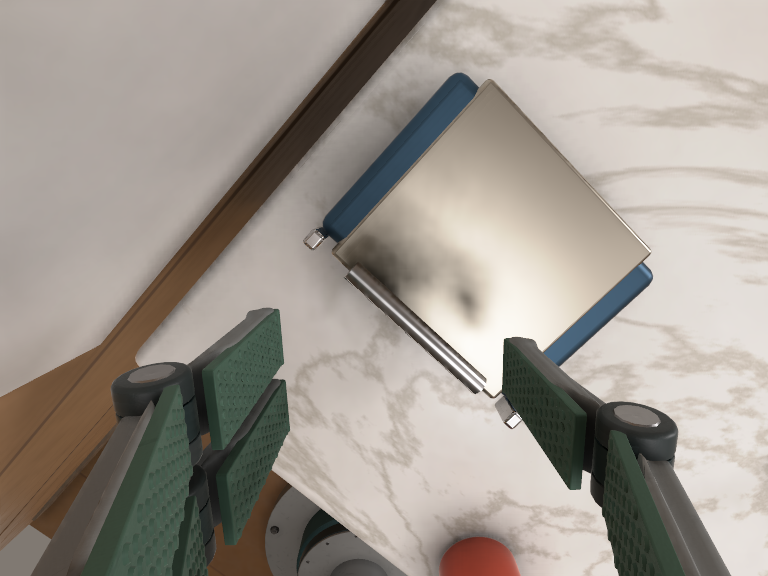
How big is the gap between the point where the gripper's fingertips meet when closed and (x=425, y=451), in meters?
0.163

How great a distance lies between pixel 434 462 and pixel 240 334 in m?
0.220

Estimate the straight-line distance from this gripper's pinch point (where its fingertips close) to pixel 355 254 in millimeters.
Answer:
81

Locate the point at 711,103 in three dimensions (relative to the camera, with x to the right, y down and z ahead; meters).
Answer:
(0.204, -0.115, 0.256)

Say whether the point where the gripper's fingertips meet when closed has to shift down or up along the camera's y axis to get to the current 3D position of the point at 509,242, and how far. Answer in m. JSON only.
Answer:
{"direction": "up", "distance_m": 0.065}

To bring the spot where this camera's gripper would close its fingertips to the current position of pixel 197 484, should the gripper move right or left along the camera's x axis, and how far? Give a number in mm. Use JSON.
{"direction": "left", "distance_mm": 59}

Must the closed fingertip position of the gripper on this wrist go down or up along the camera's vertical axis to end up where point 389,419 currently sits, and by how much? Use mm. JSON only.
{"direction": "down", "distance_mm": 56}

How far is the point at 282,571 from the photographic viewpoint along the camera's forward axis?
1208 millimetres

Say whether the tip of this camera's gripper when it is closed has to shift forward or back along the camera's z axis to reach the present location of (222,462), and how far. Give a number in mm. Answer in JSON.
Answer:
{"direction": "back", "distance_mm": 34}

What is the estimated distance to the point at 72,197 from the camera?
0.138 metres

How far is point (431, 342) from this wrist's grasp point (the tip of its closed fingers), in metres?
0.060

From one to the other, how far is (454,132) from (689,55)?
168mm

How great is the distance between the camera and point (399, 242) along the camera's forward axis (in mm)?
221

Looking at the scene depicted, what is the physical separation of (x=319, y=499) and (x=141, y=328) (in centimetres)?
36.5

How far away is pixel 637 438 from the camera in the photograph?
0.108 meters

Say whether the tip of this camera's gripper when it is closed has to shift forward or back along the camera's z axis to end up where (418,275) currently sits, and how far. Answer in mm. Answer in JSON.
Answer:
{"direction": "forward", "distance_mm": 54}

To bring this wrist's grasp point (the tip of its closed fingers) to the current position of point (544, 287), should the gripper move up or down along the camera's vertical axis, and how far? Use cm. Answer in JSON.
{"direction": "up", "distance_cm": 4.1}

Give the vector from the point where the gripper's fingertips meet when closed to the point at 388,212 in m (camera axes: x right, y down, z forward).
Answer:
(-0.002, -0.081, 0.047)

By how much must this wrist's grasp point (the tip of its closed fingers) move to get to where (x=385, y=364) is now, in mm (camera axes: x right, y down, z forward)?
(-3, 14, 122)

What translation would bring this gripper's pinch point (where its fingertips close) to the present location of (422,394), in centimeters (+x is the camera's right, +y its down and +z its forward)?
(2.4, 3.7, 12.8)
